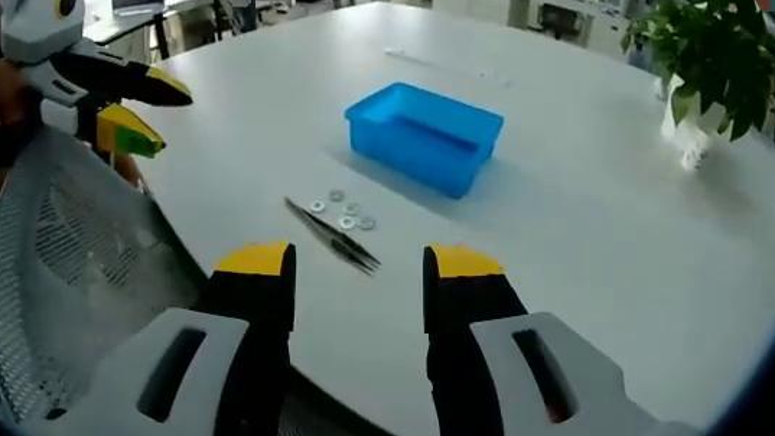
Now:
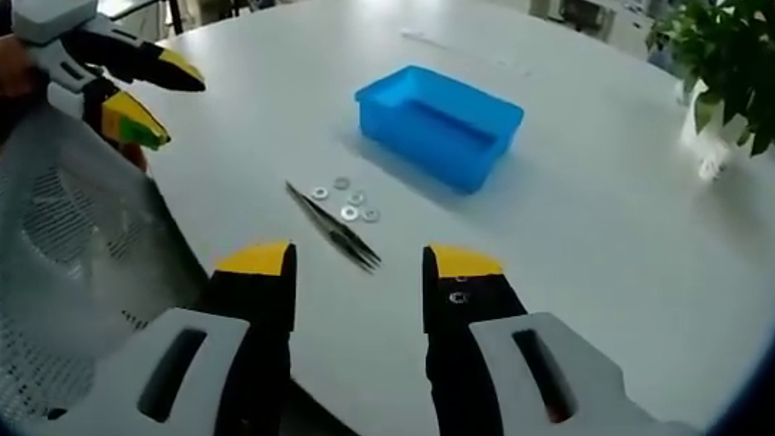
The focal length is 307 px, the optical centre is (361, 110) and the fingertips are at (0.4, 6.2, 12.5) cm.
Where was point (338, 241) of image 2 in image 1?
[339, 249]
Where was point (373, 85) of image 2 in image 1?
[360, 103]
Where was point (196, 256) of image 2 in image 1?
[198, 263]
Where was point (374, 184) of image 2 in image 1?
[367, 194]
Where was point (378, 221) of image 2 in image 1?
[374, 228]
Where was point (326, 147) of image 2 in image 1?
[317, 162]
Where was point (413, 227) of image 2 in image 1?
[407, 231]
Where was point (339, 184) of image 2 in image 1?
[334, 196]
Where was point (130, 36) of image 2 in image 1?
[116, 57]
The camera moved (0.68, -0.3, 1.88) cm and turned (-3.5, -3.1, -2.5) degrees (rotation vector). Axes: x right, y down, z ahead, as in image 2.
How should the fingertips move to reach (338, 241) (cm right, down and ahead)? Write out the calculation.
Match in image 1: (339, 249)
Lens distortion: too large to triangulate
Estimated depth ≈ 24.0 cm
Right of the camera ≈ -1.9 cm
Down from the camera ≈ 11.0 cm
Offset = (right, down, depth) − fingertips = (-1.9, 11.0, 24.0) − (0.4, 6.2, 12.5) = (-2.3, 4.8, 11.5) cm
Is that point where the fingertips would close? no
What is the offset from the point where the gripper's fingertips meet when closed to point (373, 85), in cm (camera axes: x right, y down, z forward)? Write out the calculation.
Match in image 1: (360, 103)
Lens distortion: small
Corrected for the turn = (360, 103) rotated by (3.5, 3.1, 2.5) degrees = (377, 84)
Shift in x = 377 − 373 = 4 px, too small to triangulate
Estimated depth ≈ 36.3 cm
Right of the camera = (x − centre x) × depth ÷ focal length = (373 − 361) × 36.3 ÷ 307 = 1.4 cm
Down from the camera = (y − centre y) × depth ÷ focal length = (85 − 110) × 36.3 ÷ 307 = -3.0 cm
Offset = (right, down, depth) − fingertips = (1.4, -3.0, 36.3) − (0.4, 6.2, 12.5) = (1.0, -9.2, 23.8) cm
Is that point where the fingertips would close? no
